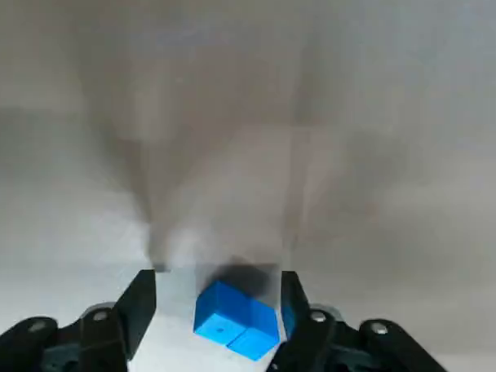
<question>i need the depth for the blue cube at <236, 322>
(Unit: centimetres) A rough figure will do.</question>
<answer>Along the camera's viewing axis, the blue cube at <236, 322> is 15 centimetres out.</answer>
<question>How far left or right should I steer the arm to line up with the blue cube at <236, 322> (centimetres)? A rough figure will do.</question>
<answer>To line the gripper up with the blue cube at <236, 322>, it needs to move 1 centimetre to the right.</answer>
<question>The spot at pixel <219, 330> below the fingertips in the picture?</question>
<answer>Yes.</answer>
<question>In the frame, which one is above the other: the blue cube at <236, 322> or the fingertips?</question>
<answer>The fingertips appear above the blue cube at <236, 322> in the frame.</answer>
